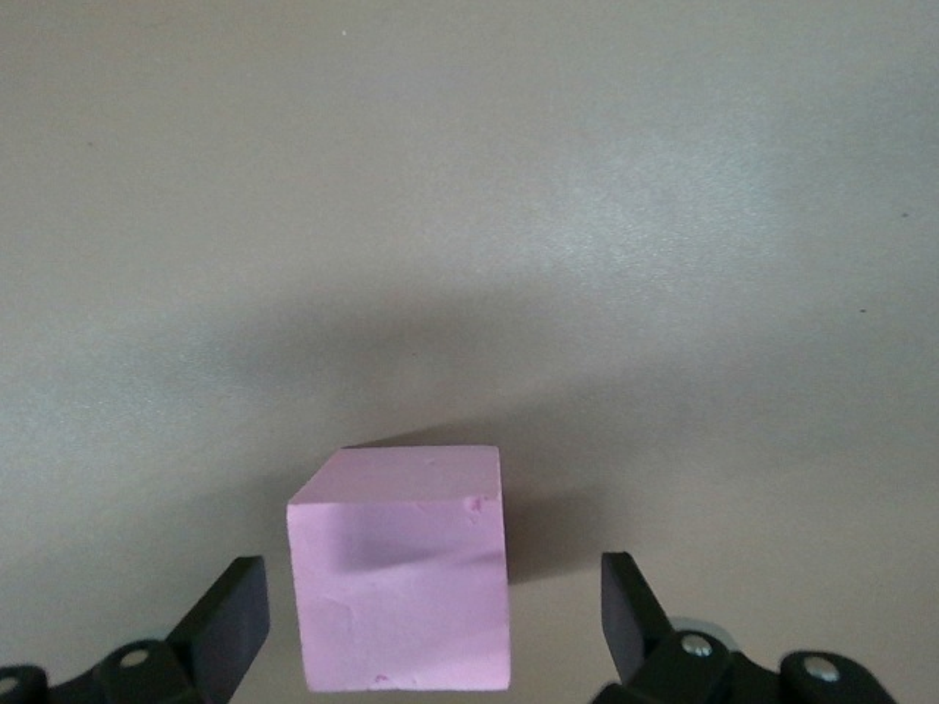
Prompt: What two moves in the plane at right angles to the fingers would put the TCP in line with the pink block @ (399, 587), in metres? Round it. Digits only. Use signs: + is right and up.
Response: (-0.01, -0.01)

